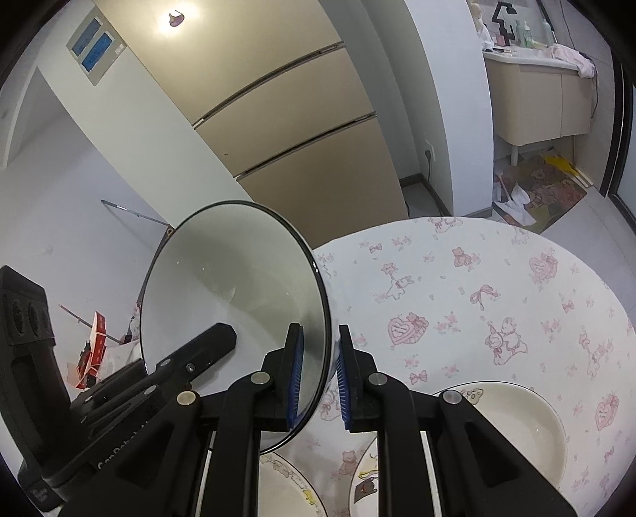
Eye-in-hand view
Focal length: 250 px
The z-distance from the camera to pixel (292, 400) is 7 centimetres.
A string stretched from pixel (113, 233) to pixel (423, 361) would measure 300 centimetres.
As far as I can tell, pixel (440, 181) is 103 centimetres from the camera.
The estimated distance from pixel (292, 400) to pixel (498, 364) is 22 centimetres.
The distance between the lens and pixel (498, 364) is 18 centimetres.
A string stretched from pixel (421, 241) to pixel (470, 325) would measure 13 centimetres.
Along the camera's viewing axis, pixel (421, 241) is 30 centimetres out.
The depth of pixel (423, 361) is 22 centimetres.
